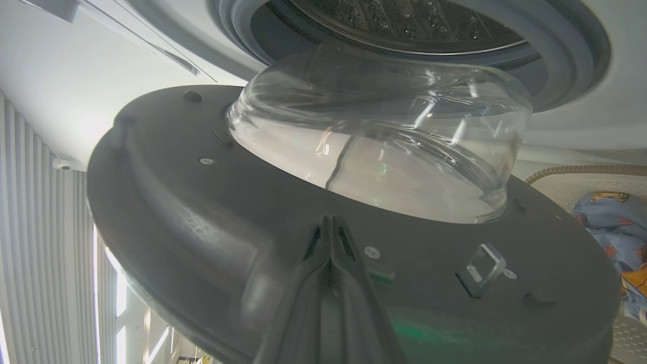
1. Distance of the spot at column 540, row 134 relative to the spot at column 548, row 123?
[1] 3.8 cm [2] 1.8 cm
[1]
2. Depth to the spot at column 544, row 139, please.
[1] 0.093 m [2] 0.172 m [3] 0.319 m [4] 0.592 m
[3]
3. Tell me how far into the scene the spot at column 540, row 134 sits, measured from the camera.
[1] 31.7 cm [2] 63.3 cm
[1]
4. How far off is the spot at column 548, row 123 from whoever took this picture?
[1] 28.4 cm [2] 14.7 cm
[1]
